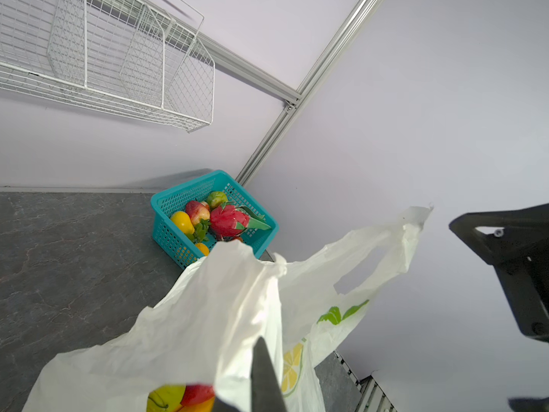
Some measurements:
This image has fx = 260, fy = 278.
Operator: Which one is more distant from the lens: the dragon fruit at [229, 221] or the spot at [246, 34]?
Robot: the dragon fruit at [229, 221]
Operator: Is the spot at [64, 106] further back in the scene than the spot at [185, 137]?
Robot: no
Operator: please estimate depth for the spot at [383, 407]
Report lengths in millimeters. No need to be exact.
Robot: 734 mm
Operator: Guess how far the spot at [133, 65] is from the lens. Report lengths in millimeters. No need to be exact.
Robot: 459 mm
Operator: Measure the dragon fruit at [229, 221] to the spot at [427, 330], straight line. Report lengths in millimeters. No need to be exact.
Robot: 580 mm
